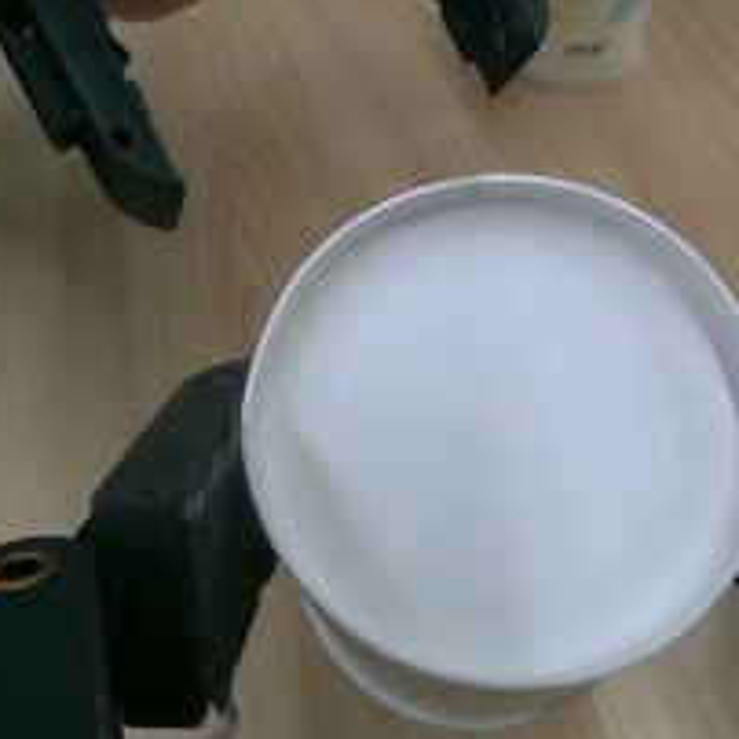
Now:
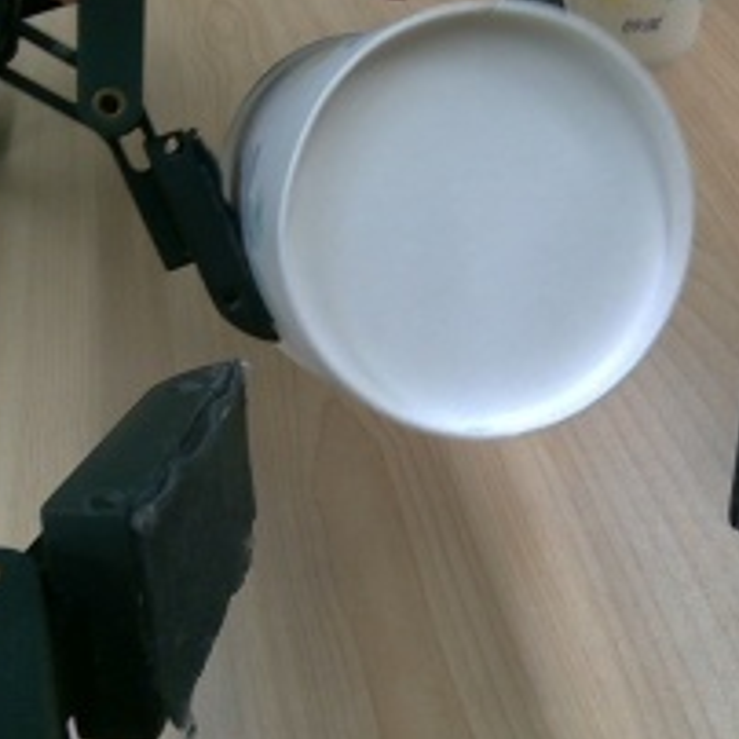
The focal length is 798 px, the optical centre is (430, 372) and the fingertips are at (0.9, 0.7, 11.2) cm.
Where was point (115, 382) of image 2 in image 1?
[78, 393]
